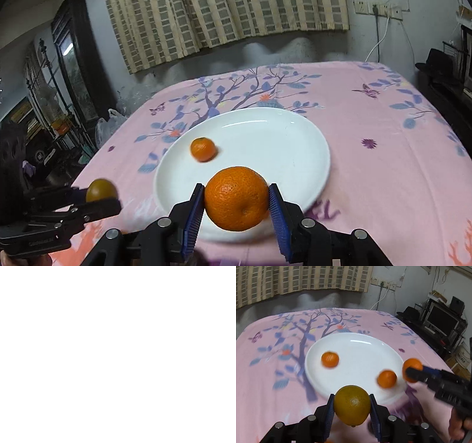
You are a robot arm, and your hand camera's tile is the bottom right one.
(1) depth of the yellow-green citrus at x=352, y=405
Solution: I'd estimate 0.102 m.
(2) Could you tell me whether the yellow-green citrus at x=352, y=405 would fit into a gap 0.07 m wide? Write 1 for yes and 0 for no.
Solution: 1
